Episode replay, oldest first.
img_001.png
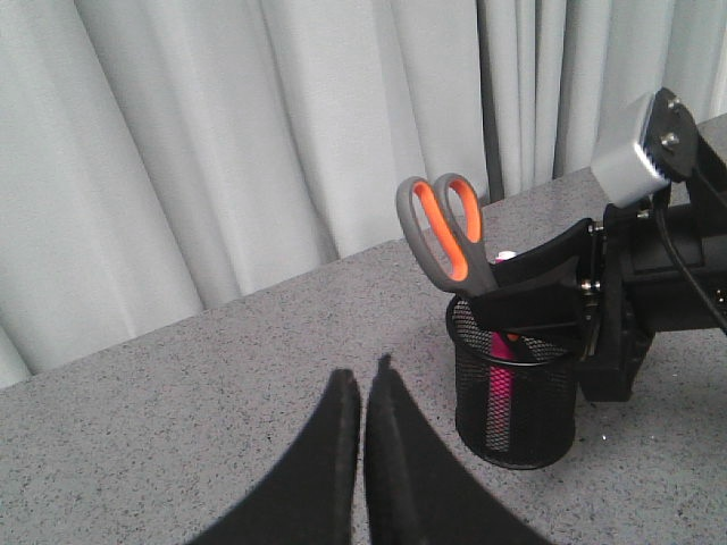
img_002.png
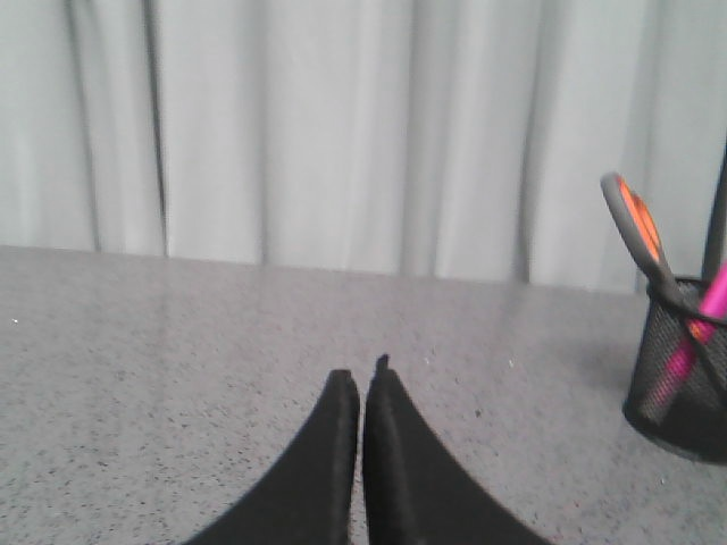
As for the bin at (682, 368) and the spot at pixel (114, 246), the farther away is the spot at pixel (114, 246).
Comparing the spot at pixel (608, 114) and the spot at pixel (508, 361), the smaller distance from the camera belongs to the spot at pixel (508, 361).
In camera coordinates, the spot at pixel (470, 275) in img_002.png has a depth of 66 centimeters.
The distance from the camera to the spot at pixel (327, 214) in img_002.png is 63 centimeters.
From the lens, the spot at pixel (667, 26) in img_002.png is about 62 centimeters away.
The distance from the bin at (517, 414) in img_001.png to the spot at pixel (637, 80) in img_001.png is 57 centimeters.
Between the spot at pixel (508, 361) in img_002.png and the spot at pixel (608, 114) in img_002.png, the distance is 30 centimeters.
